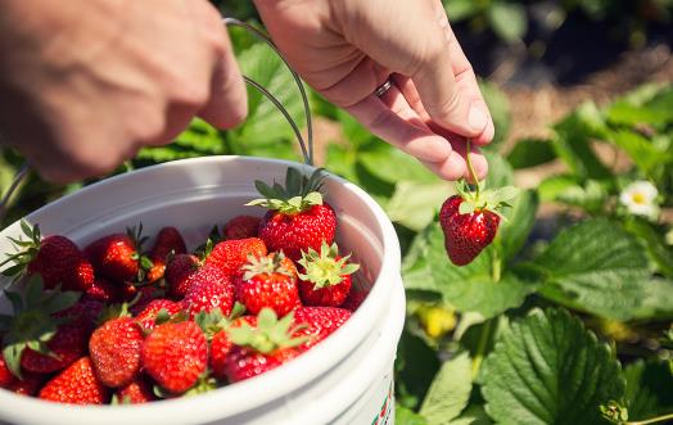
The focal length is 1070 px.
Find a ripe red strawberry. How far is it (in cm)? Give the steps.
Pixel: (296, 215)
Edge pixels: (288, 168), (301, 257)
Size in pixels = sqrt((301 - 288)^2 + (257 - 168)^2) = 90 px
True size ≈ 4.5 cm
Distance = focal length * true size / size in pixels = 1070 * 4.5 / 90 = 53.5 cm
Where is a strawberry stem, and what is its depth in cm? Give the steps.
Pixel: (471, 167)
Edge pixels: (468, 139), (478, 199)
Size in pixels = sqrt((478 - 468)^2 + (199 - 139)^2) = 61 px
True size ≈ 3.2 cm
Distance = focal length * true size / size in pixels = 1070 * 3.2 / 61 = 56.1 cm
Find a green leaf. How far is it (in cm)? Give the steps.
Pixel: (461, 279)
Edge pixels: (407, 254), (522, 302)
Size in pixels = sqrt((522 - 407)^2 + (302 - 254)^2) = 125 px
True size ≈ 7.4 cm
Distance = focal length * true size / size in pixels = 1070 * 7.4 / 125 = 63.3 cm
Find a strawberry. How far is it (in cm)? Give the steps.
Pixel: (471, 218)
Edge pixels: (451, 261), (486, 190)
Size in pixels = sqrt((486 - 451)^2 + (261 - 190)^2) = 79 px
True size ≈ 4.1 cm
Distance = focal length * true size / size in pixels = 1070 * 4.1 / 79 = 55.5 cm
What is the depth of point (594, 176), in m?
0.803
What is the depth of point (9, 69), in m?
0.421
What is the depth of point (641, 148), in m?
0.768
